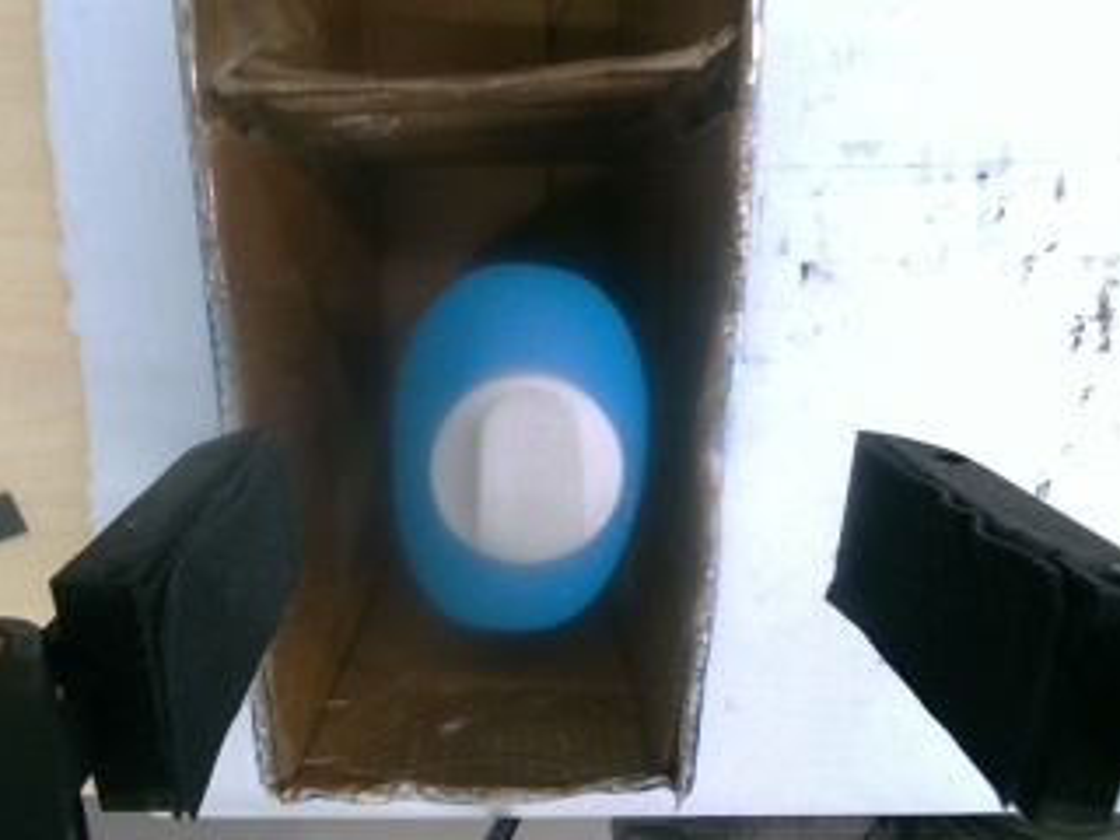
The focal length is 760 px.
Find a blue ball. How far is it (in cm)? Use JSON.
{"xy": [519, 397], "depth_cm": 12.1}
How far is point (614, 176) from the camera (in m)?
0.279
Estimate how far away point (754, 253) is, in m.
0.302
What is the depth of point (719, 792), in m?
0.356
